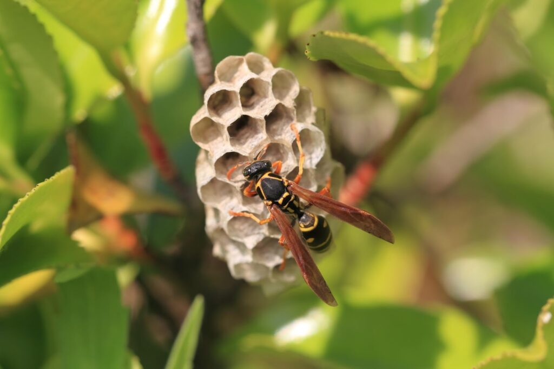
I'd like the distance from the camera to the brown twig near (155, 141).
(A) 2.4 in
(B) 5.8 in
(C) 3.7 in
B
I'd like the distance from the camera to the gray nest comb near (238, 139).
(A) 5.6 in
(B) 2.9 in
A
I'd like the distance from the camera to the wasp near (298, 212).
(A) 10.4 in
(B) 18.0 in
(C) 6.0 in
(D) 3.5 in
C
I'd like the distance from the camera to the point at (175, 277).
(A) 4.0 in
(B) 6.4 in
B
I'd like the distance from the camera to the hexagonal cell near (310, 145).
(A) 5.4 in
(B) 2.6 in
A
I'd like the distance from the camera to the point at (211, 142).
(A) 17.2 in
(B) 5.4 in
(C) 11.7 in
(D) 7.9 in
B
